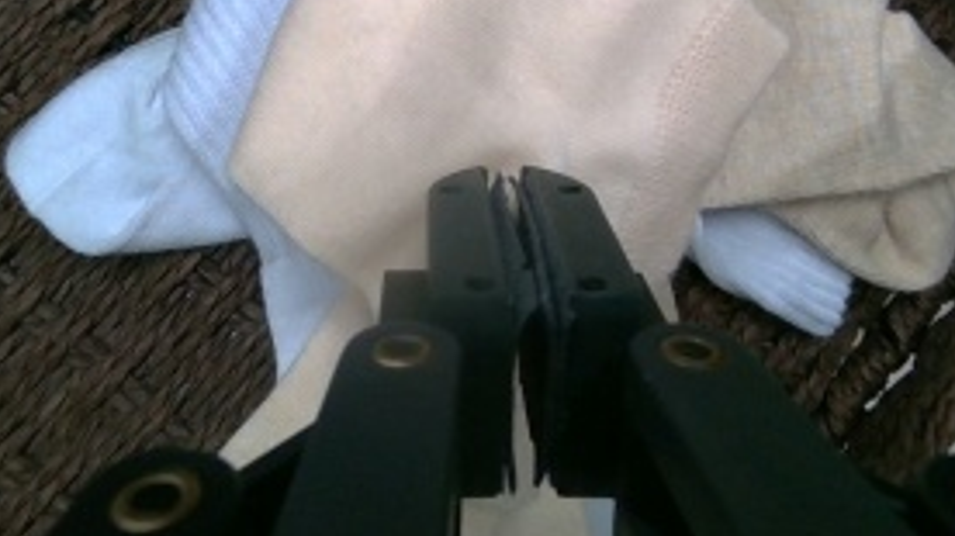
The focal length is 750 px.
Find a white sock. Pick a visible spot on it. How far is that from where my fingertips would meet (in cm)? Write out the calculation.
Where the fingertips would meet: pixel (496, 233), depth ~ 11.4 cm
White sock: pixel (759, 261), depth ~ 17.3 cm
Ahead = object depth - fingertip depth = 17.3 - 11.4 = 5.9 cm
Right of the fingertips ~ 6.6 cm
Down from the fingertips ~ 1.0 cm
Total distance = sqrt(ahead**2 + right**2 + down**2) = sqrt(5.9**2 + 6.6**2 + 1.0**2) = 8.9 cm
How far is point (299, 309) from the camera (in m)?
0.152
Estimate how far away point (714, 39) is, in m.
0.126
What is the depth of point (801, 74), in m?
0.166
